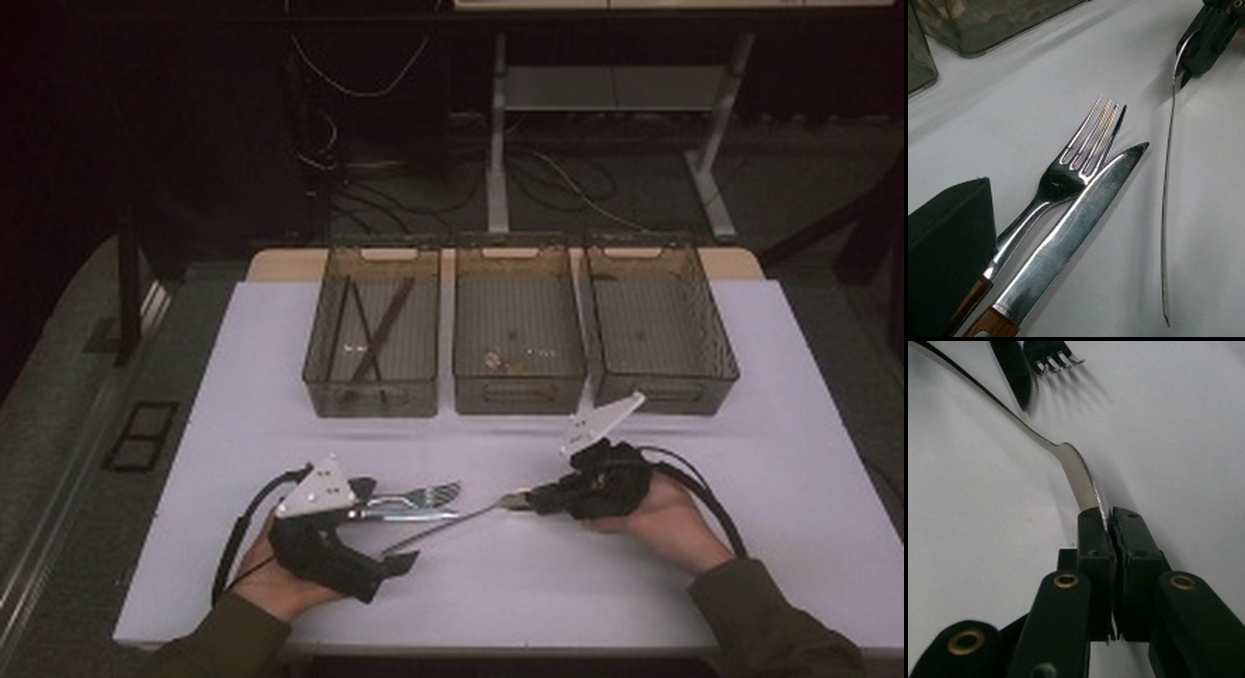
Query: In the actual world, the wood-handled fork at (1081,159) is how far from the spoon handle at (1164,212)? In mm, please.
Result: 51 mm
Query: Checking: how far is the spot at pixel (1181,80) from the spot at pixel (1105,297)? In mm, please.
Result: 158 mm
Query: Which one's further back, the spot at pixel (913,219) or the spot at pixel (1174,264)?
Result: the spot at pixel (1174,264)
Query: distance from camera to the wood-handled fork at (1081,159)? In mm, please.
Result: 163 mm
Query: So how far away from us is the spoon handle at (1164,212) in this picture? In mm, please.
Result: 143 mm
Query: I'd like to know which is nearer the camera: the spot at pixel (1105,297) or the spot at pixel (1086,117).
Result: the spot at pixel (1105,297)
